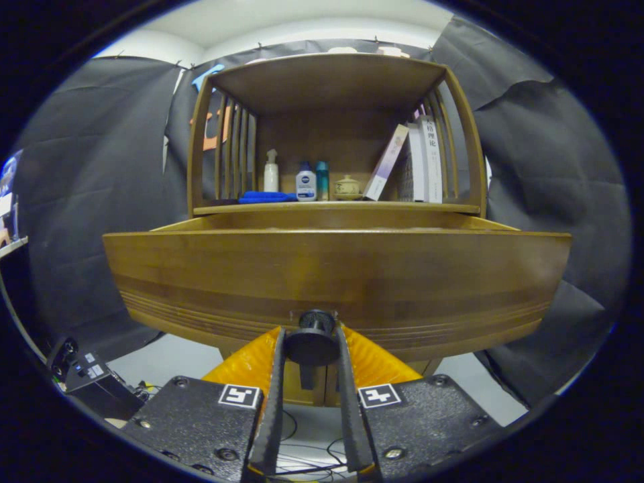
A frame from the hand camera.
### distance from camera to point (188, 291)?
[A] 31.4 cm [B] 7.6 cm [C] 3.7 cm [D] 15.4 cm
[D] 15.4 cm

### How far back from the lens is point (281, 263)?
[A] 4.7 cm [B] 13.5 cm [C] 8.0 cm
[B] 13.5 cm

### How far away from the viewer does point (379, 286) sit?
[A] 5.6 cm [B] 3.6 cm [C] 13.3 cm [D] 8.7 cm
[C] 13.3 cm

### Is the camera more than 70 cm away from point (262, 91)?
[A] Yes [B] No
[B] No

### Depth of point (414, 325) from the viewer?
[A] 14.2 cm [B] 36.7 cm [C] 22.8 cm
[A] 14.2 cm

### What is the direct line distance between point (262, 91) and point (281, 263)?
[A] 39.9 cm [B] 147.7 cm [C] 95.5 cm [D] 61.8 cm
[D] 61.8 cm

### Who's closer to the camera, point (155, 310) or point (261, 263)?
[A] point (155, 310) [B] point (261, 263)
[B] point (261, 263)

